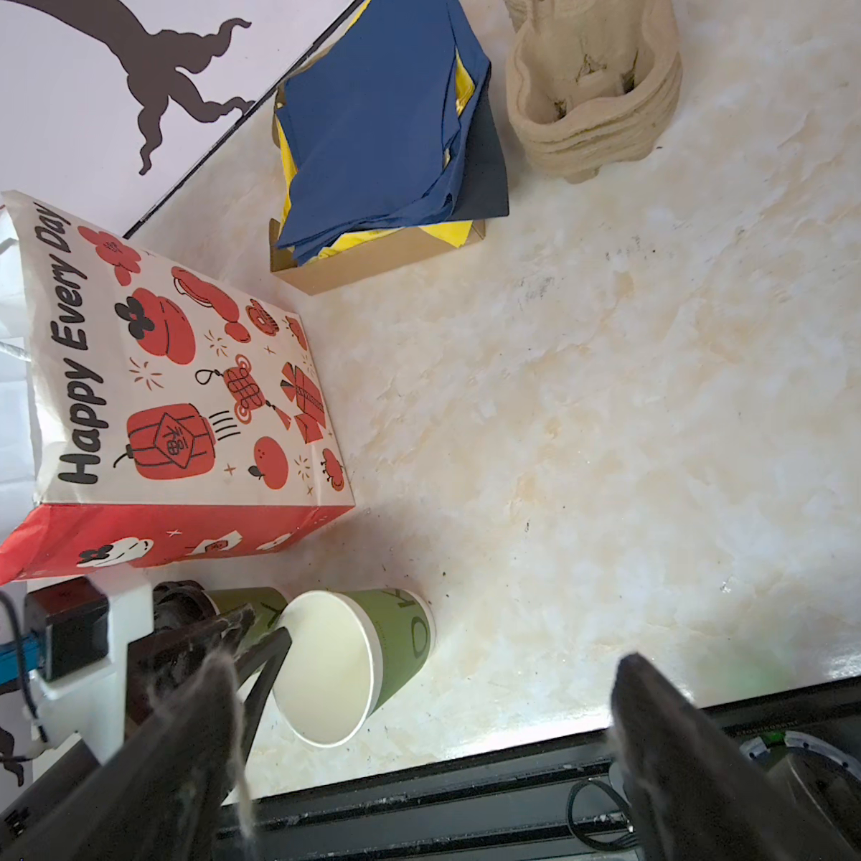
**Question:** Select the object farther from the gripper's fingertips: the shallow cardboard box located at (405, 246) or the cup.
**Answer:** shallow cardboard box

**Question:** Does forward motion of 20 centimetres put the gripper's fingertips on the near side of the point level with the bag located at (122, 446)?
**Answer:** no

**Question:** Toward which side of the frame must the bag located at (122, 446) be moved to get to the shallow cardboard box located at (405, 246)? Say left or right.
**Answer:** right

